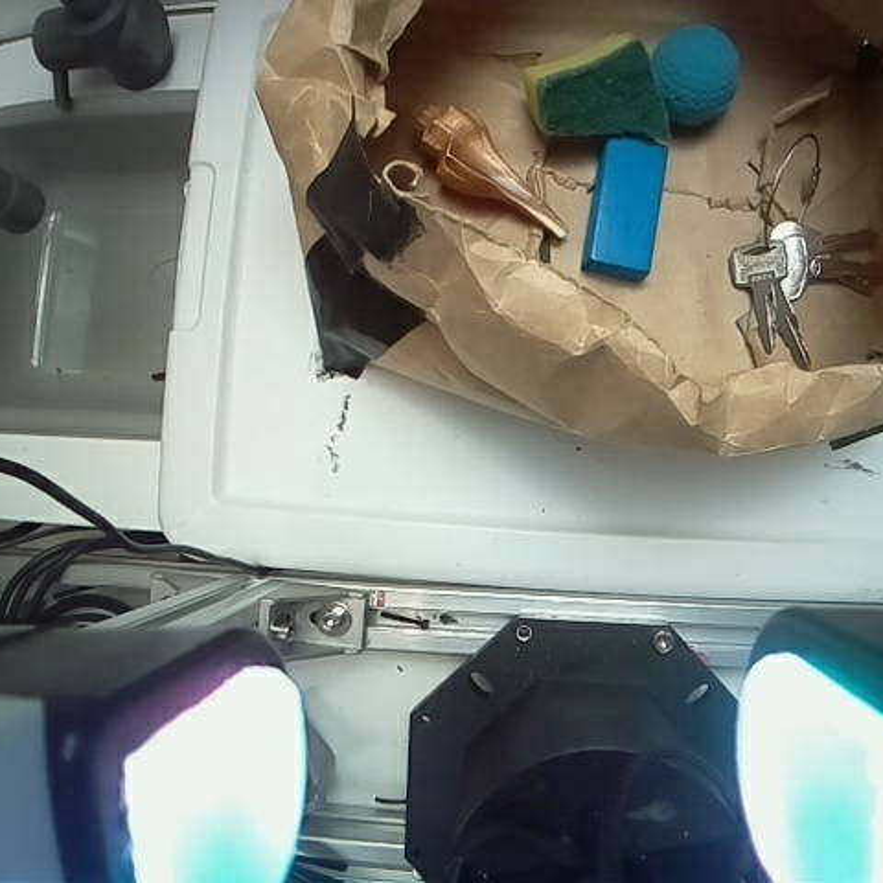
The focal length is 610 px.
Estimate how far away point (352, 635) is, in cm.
27.2
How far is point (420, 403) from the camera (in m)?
0.278
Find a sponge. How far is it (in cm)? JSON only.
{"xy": [600, 85], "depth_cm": 25.2}
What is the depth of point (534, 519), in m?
0.274
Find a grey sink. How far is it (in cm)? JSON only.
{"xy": [52, 295], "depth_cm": 29.1}
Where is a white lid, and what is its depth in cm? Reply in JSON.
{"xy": [585, 497], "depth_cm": 27.5}
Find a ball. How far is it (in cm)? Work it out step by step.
Pixel: (696, 74)
Endpoints: (657, 85), (739, 64)
Span in pixels = sqrt((739 - 657)^2 + (85 - 64)^2) = 85 px
True span ≈ 3.8 cm
Distance from the camera = focal length * true span / span in pixels = 610 * 3.8 / 85 = 27.3 cm
